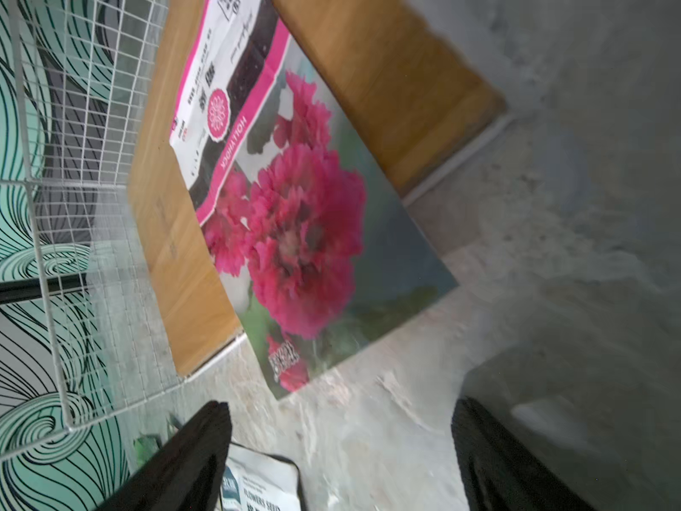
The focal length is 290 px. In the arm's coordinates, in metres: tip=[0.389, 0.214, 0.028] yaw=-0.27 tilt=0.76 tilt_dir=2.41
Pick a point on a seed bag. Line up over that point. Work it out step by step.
Seed bag: at (295, 211)
Where the gripper would land: (377, 381)
Offset right in the picture ≈ -0.039 m
Offset up in the picture ≈ 0.062 m
Picture right, in the arm's axes = (cos(yaw), sin(yaw)) = (cos(-0.27), sin(-0.27)) = (0.964, -0.267)
Picture up, in the arm's axes = (-sin(yaw), cos(yaw)) = (0.267, 0.964)
Move = offset right × picture right + offset up × picture up = -0.039 × (0.964, -0.267) + 0.062 × (0.267, 0.964) = (-0.021, 0.070) m
New position = tip + move = (0.389, 0.214) + (-0.021, 0.070) = (0.368, 0.284) m
Length of the move = √((-0.021)² + 0.070²) = 0.073 m
Already lined up (within 0.02 m)? 0.073 ≥ 0.02, so no
